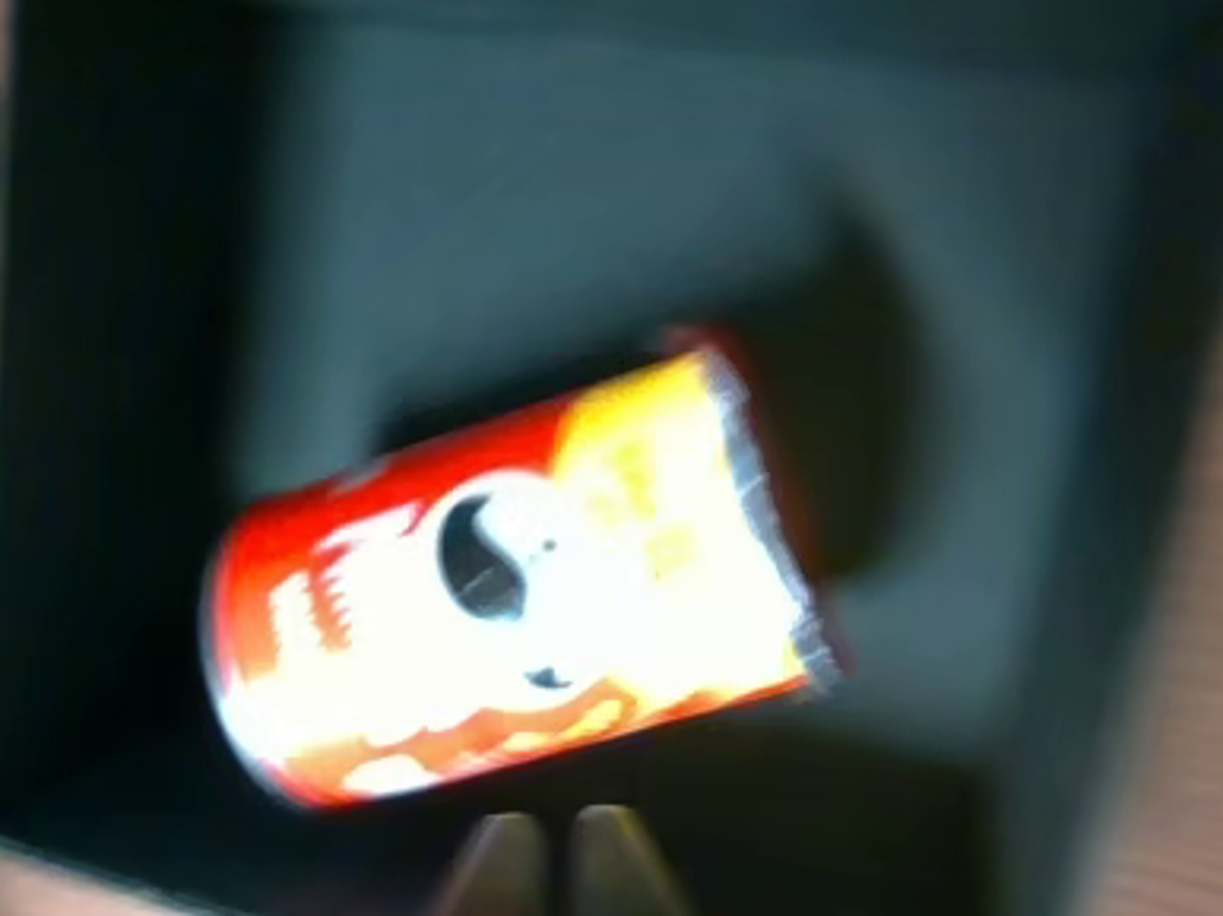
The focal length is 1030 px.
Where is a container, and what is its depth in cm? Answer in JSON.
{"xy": [403, 166], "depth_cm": 23.7}
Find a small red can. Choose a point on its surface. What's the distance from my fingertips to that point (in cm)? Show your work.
Where the fingertips would meet: pixel (542, 889), depth ≈ 9.5 cm
Small red can: pixel (524, 594), depth ≈ 16.6 cm
Forward = object depth - fingertip depth = 16.6 - 9.5 = 7.1 cm
Right of the fingertips ≈ -0.3 cm
Down from the fingertips ≈ -2.2 cm
Straight-line distance = sqrt(forward^2 + right^2 + down^2) = sqrt(7.1^2 + (-0.3)^2 + (-2.2)^2) = 7.4 cm
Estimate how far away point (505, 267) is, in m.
0.23
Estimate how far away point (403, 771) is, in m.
0.18
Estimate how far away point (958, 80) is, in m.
0.20
